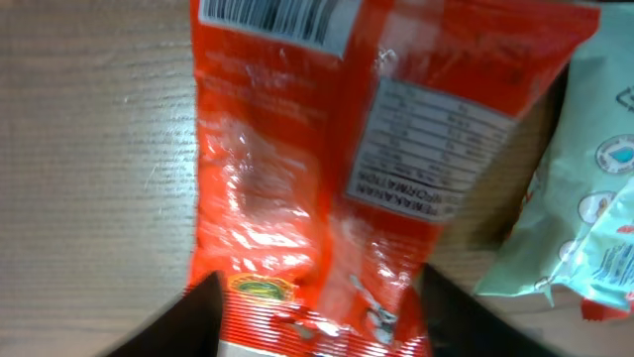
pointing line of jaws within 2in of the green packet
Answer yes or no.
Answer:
No
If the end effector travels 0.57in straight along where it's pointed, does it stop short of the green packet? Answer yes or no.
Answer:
Yes
